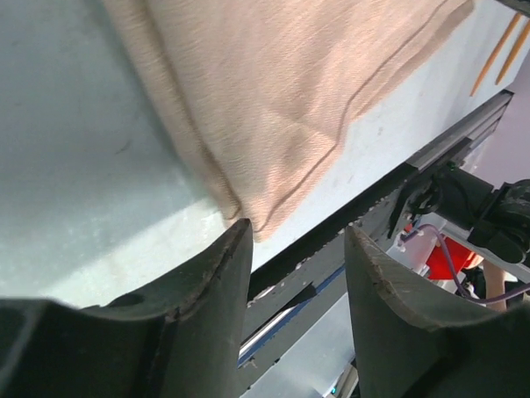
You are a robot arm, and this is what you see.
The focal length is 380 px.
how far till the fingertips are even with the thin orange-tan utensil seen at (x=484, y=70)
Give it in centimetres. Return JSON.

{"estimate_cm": 28.1}

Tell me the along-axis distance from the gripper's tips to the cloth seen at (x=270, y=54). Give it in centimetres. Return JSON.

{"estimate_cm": 4.3}

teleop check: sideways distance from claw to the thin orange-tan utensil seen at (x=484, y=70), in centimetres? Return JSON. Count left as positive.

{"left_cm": -20.4}

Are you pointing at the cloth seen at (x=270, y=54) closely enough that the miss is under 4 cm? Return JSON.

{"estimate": false}

